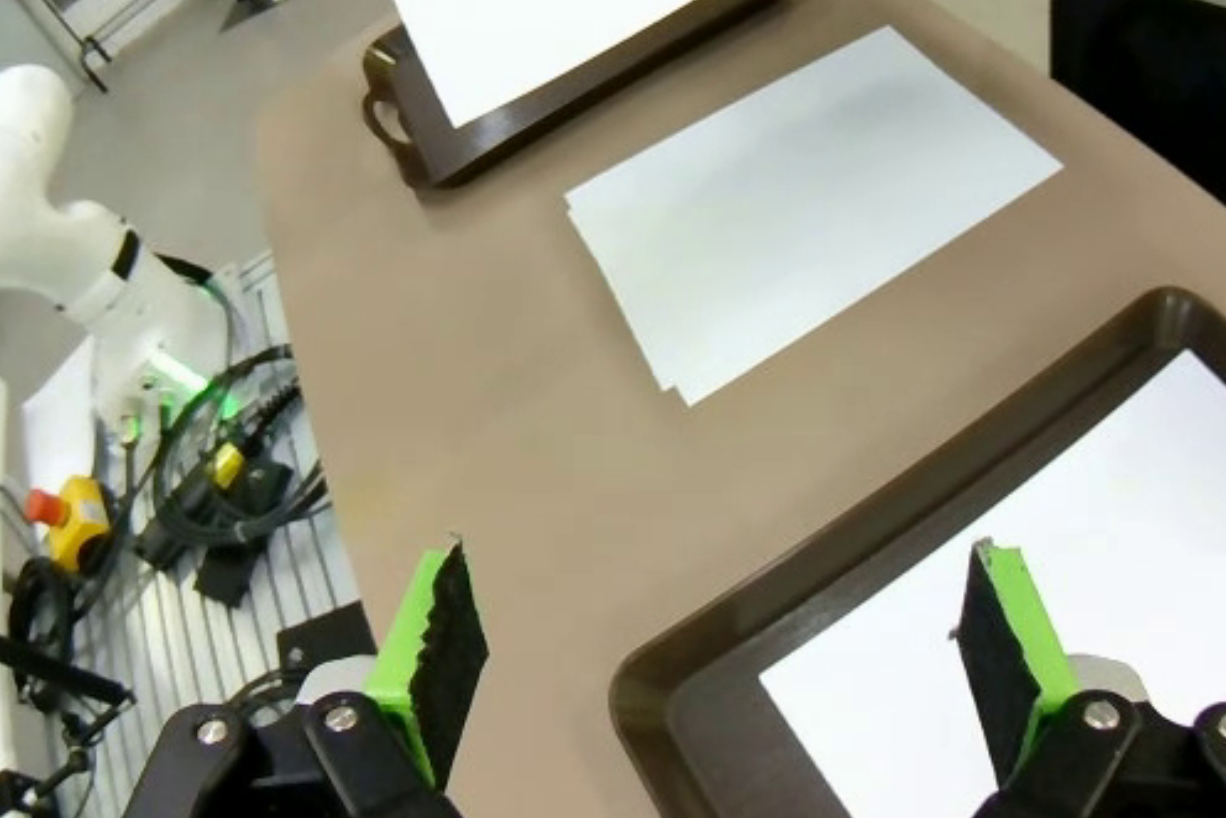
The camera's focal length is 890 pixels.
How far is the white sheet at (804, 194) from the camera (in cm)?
64.7
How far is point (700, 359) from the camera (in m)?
0.56
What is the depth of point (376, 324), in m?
0.66
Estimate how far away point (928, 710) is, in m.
0.39
